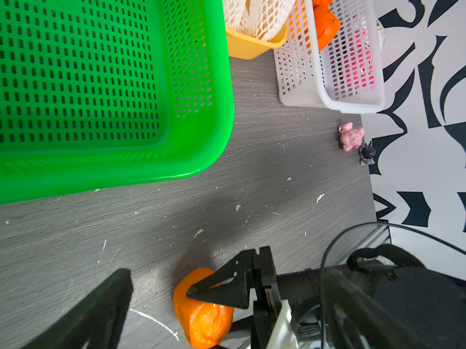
### how far in front of the tool tip is the orange at pixel (205, 319), along the approach
[A] 3.0 cm
[B] 5.3 cm
B

### How far am I from the yellow tub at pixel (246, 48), measured at the fingertips?
[A] 29.9 cm
[B] 50.9 cm
A

### The orange at pixel (205, 319) - up or down from the gripper's centerline in the wrist image?
[A] up
[B] down
B

### Sideways distance, fingertips to the orange at pixel (205, 319), in cm?
1.6 cm left

